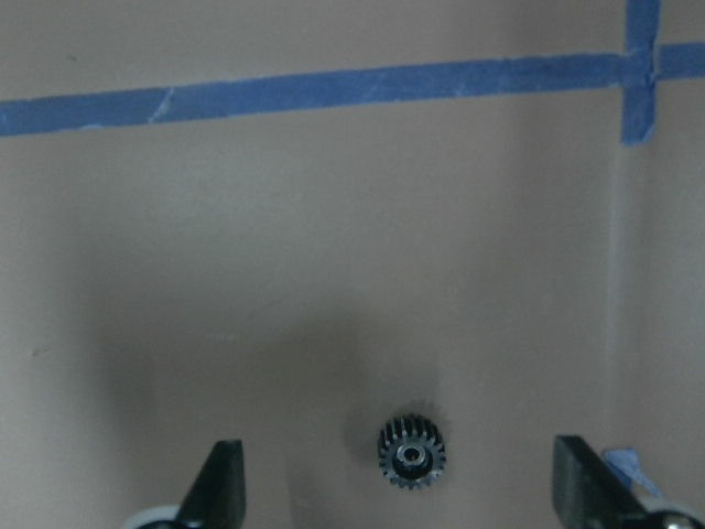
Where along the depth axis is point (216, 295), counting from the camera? 16.4 cm
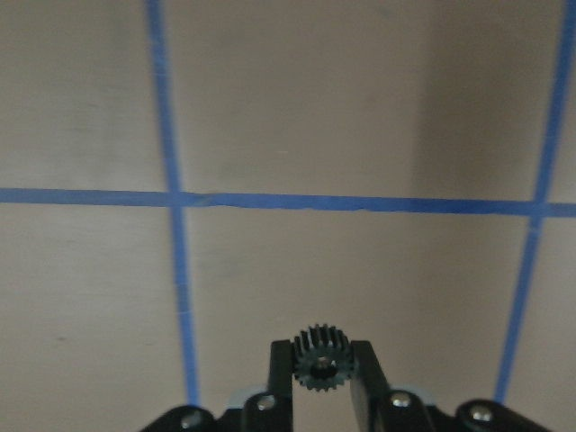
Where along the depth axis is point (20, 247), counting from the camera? 29.1 cm
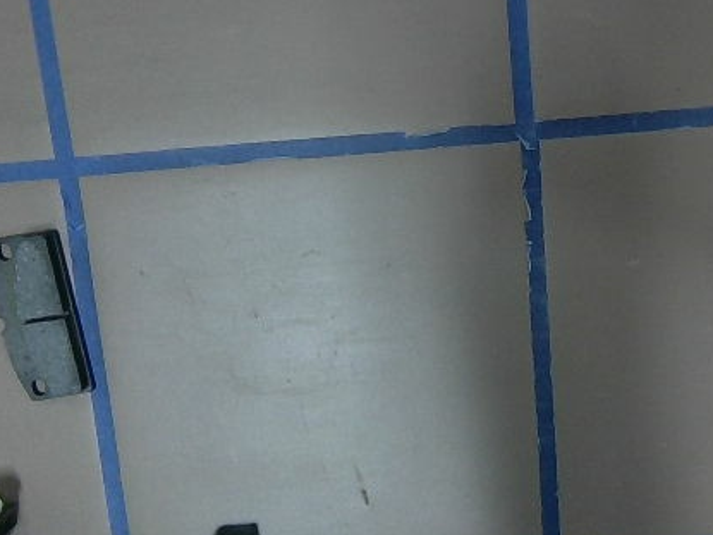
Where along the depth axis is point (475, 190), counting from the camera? 41.6 cm
